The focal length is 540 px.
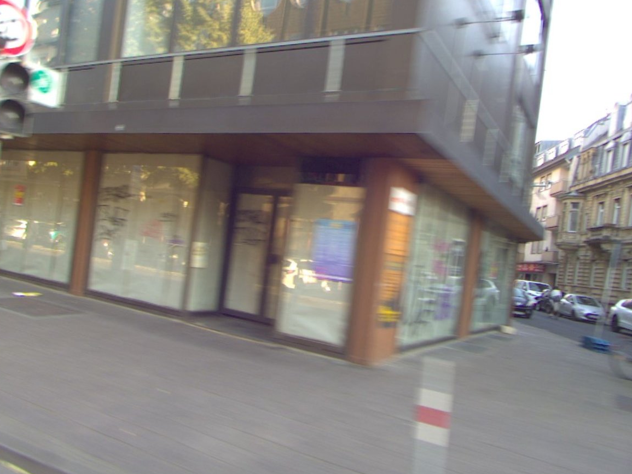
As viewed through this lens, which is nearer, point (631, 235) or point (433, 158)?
point (433, 158)

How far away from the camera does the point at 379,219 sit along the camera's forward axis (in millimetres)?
7458

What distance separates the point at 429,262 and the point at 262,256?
2.89 m

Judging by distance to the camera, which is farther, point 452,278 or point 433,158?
point 452,278

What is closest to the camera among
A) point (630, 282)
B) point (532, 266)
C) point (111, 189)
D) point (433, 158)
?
point (433, 158)

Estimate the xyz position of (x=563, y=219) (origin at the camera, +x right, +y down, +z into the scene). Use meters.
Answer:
(19.42, -1.30, 43.93)

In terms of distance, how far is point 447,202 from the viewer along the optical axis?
9963 millimetres

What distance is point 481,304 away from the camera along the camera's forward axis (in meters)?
13.3

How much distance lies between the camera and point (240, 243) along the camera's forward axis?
9816 mm

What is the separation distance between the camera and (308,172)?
8.09 meters

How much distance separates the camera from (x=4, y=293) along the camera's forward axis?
9.60 m

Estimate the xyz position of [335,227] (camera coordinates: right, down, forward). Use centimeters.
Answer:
(27, -12, 782)

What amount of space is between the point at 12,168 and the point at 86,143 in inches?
138

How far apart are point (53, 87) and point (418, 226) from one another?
5.57 m

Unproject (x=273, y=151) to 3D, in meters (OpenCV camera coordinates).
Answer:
(-0.62, -1.20, 7.96)

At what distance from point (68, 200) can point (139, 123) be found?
12.3ft

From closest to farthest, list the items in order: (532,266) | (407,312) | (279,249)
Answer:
1. (407,312)
2. (279,249)
3. (532,266)

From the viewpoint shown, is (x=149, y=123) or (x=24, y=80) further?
(x=149, y=123)

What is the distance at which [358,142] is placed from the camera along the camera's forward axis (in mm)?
6702

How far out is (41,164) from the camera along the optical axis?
11.2m

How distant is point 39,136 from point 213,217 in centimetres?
337

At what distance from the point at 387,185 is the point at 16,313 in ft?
19.2

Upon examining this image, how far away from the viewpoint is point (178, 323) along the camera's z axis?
8.71 metres
